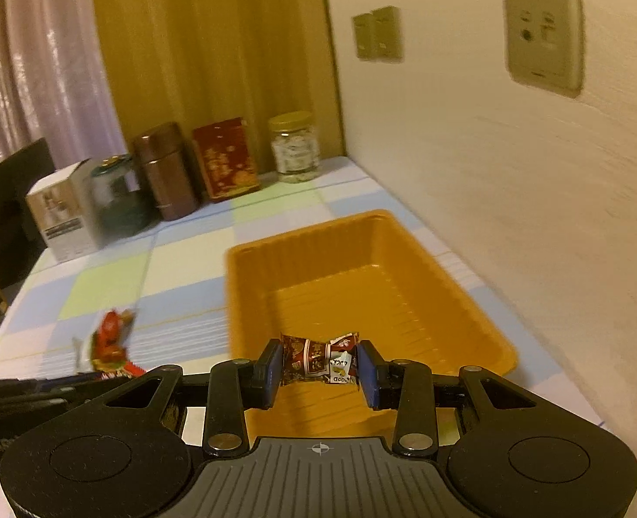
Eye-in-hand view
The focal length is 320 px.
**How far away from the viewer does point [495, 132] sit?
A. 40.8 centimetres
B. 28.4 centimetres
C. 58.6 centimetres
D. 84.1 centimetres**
B

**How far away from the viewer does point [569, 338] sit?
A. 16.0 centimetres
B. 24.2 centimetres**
B

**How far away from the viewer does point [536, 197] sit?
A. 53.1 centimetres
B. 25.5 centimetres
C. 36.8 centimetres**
B

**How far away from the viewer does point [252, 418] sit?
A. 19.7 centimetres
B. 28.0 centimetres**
A

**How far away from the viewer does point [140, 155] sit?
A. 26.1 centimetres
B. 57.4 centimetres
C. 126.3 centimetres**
B

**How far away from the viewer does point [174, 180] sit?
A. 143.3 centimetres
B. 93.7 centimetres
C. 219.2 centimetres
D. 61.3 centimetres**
D

